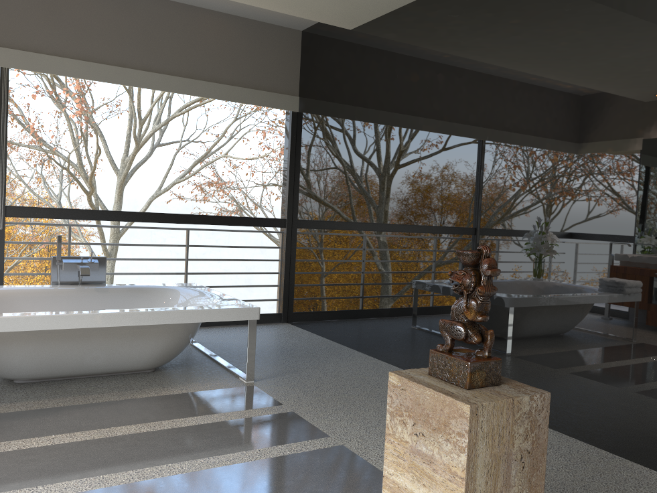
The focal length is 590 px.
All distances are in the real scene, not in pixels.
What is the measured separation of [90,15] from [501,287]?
4034 mm

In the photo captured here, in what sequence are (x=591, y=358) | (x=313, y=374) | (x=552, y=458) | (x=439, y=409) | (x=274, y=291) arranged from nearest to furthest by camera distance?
1. (x=439, y=409)
2. (x=552, y=458)
3. (x=591, y=358)
4. (x=313, y=374)
5. (x=274, y=291)

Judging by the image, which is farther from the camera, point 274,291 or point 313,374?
point 274,291

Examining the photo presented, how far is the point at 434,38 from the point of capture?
14.0 ft

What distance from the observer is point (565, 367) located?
10.7 feet

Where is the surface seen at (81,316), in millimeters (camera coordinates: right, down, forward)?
(-1405, 398, 3388)

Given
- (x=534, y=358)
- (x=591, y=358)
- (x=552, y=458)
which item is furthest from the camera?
(x=534, y=358)

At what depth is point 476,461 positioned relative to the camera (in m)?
1.44

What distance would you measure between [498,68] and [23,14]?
3.75 m

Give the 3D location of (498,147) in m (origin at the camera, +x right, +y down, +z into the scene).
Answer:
(1.07, -0.62, 3.71)

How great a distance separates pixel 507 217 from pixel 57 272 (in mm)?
3314

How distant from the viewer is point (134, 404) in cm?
341

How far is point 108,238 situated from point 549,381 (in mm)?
5142

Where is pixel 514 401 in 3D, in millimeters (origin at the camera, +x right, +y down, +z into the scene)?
(467, 389, 1490)

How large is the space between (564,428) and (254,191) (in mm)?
5522

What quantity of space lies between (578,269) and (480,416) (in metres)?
2.04

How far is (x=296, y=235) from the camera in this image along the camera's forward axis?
238 inches

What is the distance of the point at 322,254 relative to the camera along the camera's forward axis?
559 cm

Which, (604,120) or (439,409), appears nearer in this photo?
(439,409)

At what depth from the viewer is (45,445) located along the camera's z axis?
9.07ft

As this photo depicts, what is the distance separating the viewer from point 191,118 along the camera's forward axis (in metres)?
7.50

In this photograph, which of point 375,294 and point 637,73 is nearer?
point 637,73

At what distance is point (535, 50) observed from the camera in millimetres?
3479
